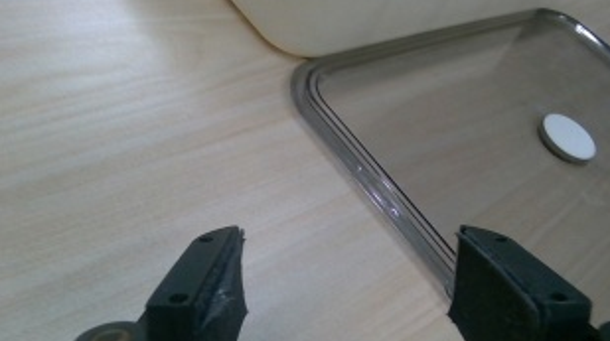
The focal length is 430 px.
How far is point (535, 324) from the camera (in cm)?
7.0
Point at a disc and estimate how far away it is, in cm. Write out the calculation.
Location: (569, 136)
Endpoints: (541, 120), (590, 157)
Size in pixels = sqrt((590 - 541)^2 + (157 - 120)^2) = 61 px
Real size ≈ 3.5 cm
Distance from the camera = focal length * real size / size in pixels = 430 * 3.5 / 61 = 24.7 cm
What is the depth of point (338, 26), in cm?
21.1
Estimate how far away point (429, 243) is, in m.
0.185
